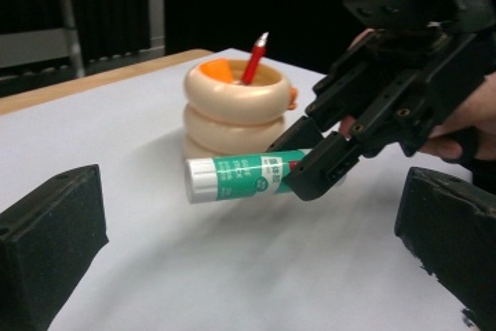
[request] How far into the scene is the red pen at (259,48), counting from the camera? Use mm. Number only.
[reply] 298
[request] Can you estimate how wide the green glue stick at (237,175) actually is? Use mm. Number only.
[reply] 23
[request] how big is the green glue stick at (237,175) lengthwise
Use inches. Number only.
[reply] 2.3
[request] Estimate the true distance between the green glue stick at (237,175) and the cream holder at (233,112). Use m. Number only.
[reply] 0.103
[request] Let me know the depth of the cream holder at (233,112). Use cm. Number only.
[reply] 25.2
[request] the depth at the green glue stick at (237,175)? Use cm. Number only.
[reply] 16.3
